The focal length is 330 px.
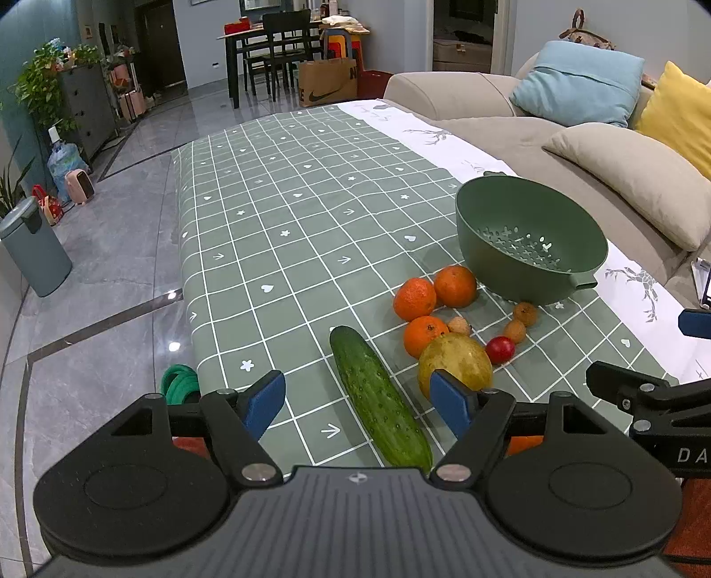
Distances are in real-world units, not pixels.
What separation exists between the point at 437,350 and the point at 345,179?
39.4 centimetres

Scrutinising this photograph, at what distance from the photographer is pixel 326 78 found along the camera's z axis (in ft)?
7.061

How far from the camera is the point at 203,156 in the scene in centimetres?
69.0

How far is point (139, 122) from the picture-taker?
292.1 cm

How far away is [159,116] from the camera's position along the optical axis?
2.927 meters

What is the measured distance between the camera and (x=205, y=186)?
57.7 centimetres

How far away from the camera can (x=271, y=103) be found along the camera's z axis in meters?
2.454

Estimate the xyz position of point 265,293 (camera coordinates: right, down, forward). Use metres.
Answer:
(-0.106, -0.004, 0.376)

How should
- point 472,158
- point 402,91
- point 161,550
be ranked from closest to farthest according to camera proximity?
point 161,550
point 472,158
point 402,91

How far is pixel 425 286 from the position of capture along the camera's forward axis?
319mm

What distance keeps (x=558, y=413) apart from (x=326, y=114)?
94.8 cm

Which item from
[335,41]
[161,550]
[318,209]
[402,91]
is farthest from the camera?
[335,41]

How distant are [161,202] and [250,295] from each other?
142.1 centimetres

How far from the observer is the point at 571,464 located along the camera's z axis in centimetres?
5.4

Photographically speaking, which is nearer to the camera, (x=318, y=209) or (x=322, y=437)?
(x=322, y=437)

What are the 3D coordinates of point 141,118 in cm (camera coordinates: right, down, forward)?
(-272.8, -226.6, 308.6)

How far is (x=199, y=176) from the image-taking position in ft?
2.004

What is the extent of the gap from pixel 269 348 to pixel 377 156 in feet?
1.519

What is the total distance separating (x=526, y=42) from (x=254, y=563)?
190.1 centimetres

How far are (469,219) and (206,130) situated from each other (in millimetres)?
2547

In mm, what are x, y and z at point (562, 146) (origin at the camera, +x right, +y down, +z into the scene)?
(476, -348, 602)

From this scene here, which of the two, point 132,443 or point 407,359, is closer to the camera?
point 132,443

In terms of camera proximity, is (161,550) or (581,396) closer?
(161,550)
